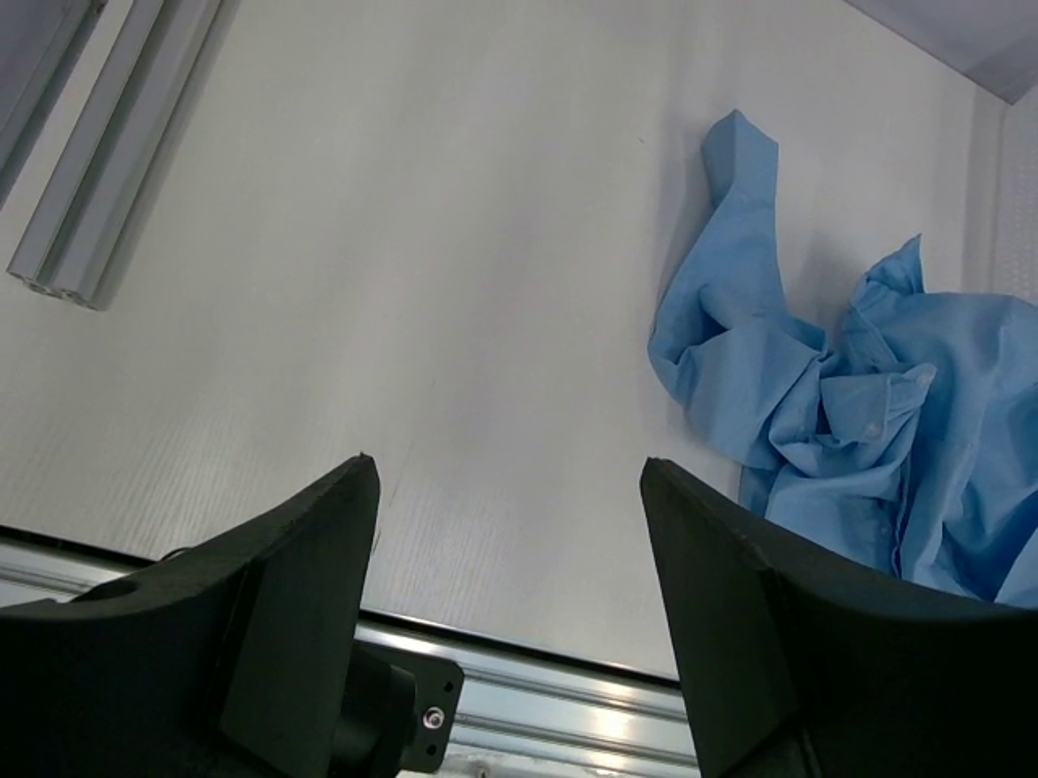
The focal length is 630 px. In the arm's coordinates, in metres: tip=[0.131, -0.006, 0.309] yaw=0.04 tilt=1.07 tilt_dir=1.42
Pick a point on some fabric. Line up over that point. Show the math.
Fabric: pixel (887, 444)
Going straight down, the gripper lands at: (371, 495)
Error right in the image ≈ 0.356 m
Error up in the image ≈ 0.041 m
Image right, in the arm's axes = (cos(yaw), sin(yaw)) = (cos(0.04), sin(0.04)) = (0.999, 0.040)
Image up, in the arm's axes = (-sin(yaw), cos(yaw)) = (-0.040, 0.999)
Move = error right × image right + error up × image up = 0.356 × (0.999, 0.040) + 0.041 × (-0.040, 0.999) = (0.354, 0.055) m
Goal = tip + move = (0.131, -0.006) + (0.354, 0.055) = (0.485, 0.049) m
Distance to move = √(0.354² + 0.055²) = 0.358 m
Lined up already (within 0.02 m)? 0.358 ≥ 0.02, so no
